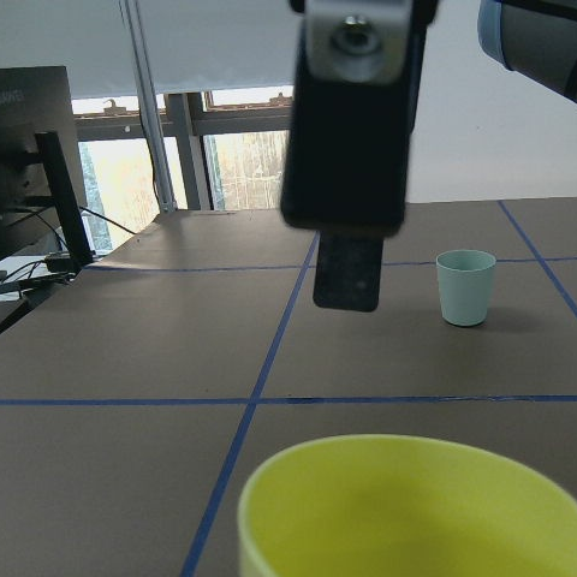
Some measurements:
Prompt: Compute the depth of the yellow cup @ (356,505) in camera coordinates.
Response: Approx. 0.153 m

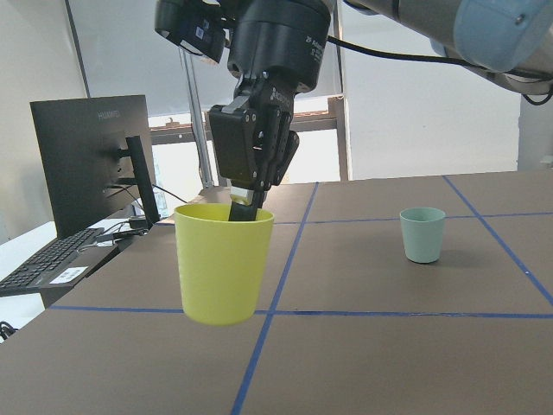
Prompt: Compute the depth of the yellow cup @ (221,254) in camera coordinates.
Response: Approx. 0.311 m

